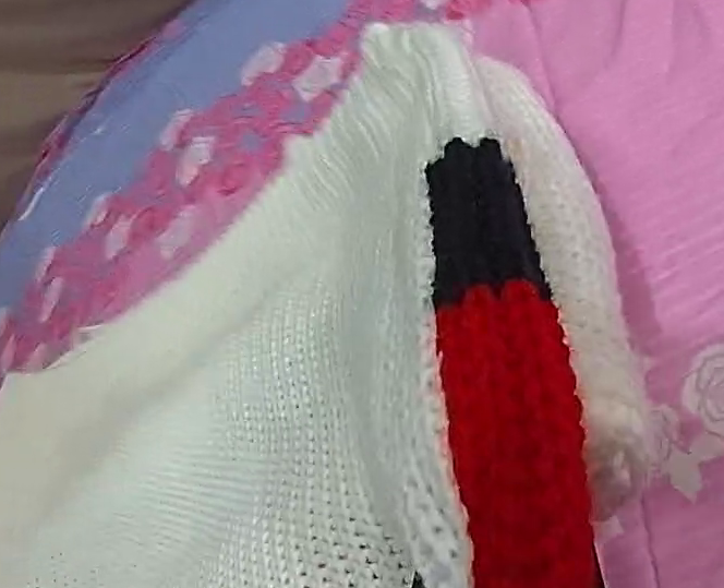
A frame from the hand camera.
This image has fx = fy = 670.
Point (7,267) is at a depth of 656 mm.
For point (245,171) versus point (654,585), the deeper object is point (245,171).
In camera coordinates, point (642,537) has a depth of 166 mm.
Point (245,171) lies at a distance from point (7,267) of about 421 mm.
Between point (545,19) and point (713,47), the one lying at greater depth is point (545,19).
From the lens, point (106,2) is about 604 mm away.
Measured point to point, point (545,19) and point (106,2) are 503 mm apart.
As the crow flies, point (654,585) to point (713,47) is 190 mm.
